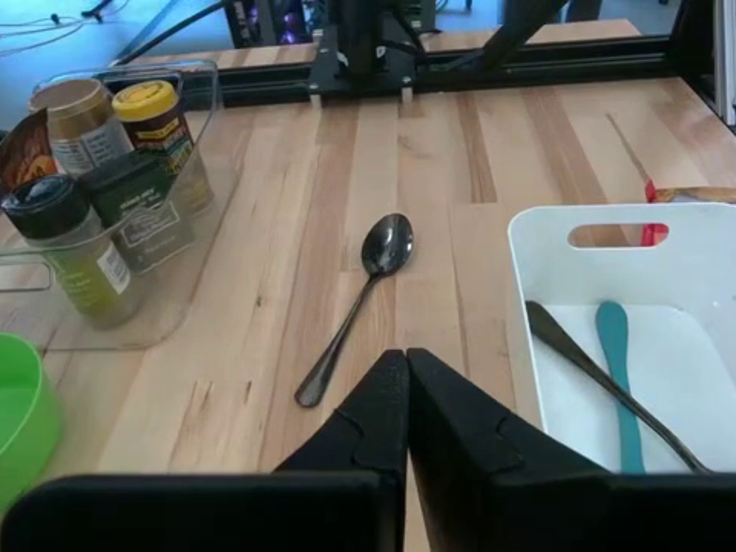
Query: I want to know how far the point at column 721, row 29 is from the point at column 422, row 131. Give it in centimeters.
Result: 30.8 cm
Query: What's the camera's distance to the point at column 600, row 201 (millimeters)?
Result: 423 mm
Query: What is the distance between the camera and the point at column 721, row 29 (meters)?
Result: 0.491 m
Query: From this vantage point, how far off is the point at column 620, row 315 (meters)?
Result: 0.327 m
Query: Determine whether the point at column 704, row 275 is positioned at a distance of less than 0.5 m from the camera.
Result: yes
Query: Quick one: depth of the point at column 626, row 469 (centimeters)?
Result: 25.8 cm
